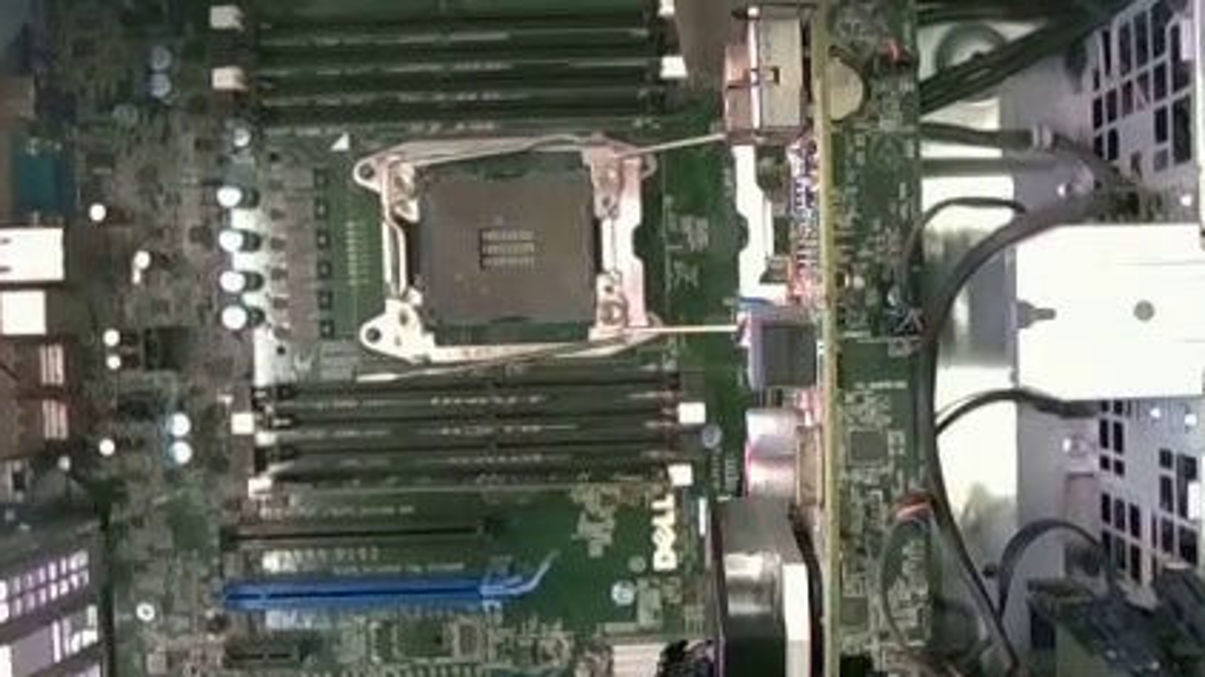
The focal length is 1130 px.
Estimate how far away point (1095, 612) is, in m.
0.313
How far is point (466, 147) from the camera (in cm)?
38.5
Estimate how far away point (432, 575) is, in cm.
38.8
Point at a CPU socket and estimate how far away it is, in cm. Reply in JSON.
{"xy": [509, 229], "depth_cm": 38.5}
